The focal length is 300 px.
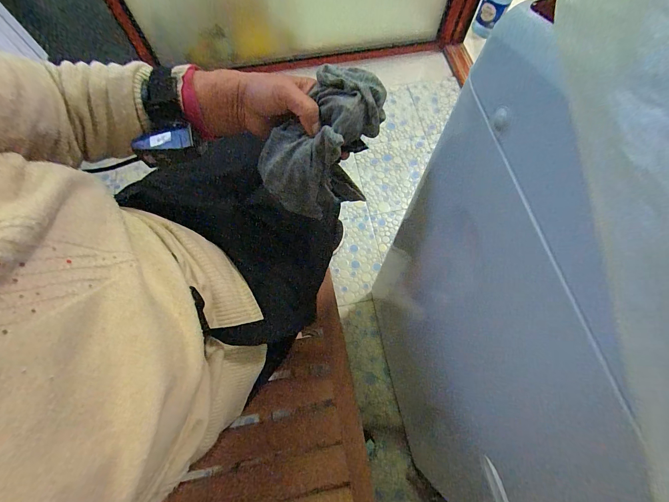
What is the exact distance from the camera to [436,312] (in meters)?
0.897

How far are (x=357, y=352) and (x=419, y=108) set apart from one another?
3.273 feet

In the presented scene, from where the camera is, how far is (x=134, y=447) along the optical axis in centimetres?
19.2

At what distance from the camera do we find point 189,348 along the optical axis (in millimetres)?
247

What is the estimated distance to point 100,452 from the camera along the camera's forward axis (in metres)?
0.173

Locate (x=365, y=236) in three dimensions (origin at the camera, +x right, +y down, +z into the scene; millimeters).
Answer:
(111, -52, 1085)

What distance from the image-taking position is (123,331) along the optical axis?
0.707ft

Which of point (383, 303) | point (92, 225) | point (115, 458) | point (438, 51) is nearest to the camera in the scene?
point (115, 458)

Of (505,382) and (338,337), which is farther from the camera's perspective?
(505,382)

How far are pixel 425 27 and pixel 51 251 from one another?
5.176ft

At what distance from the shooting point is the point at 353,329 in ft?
3.231

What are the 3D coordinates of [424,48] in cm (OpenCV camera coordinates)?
(40.6, -91.2, 137.4)

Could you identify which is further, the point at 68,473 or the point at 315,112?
the point at 315,112

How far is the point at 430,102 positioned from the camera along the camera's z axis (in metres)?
1.269

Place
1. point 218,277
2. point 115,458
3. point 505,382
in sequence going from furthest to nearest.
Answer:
point 505,382 → point 218,277 → point 115,458

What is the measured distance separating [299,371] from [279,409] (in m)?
0.064

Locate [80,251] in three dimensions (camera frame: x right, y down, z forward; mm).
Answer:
(-183, 1, 220)

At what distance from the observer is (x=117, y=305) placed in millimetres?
223

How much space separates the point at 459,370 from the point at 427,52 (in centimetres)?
134.7

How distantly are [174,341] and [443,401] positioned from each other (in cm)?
78.9

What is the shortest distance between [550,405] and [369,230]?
0.689m

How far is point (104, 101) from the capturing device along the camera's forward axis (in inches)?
12.21
